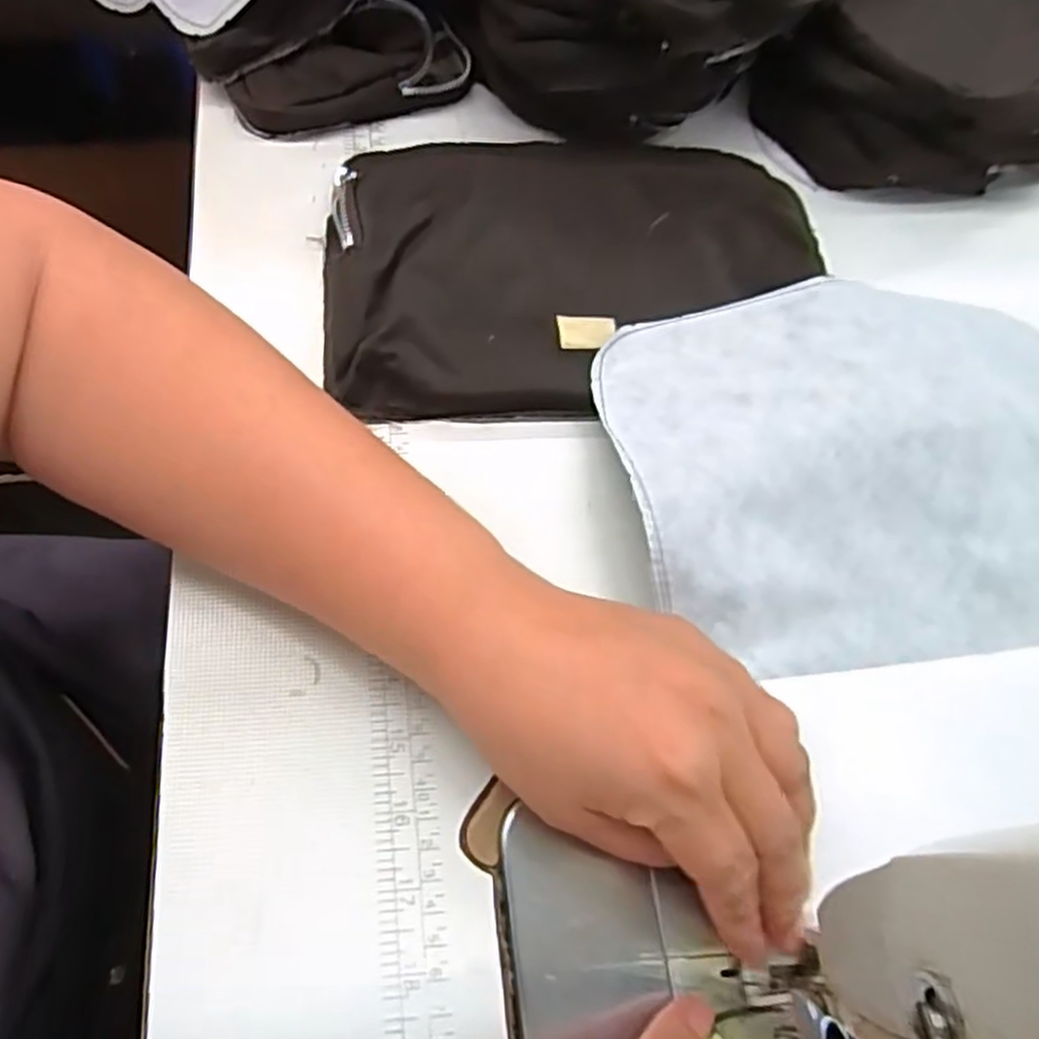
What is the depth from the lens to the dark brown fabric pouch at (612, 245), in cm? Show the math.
Opposite edges: (322, 283), (824, 274)
Actual span parallel to the image plane ≈ 24.6 cm
Span in the image = √((824 - 322)² + (283 - 274)²) = 502 px
Focal length ≈ 770 px
Depth = focal length · actual span / span in the image = 770 · 24.6 / 502 = 37.7 cm
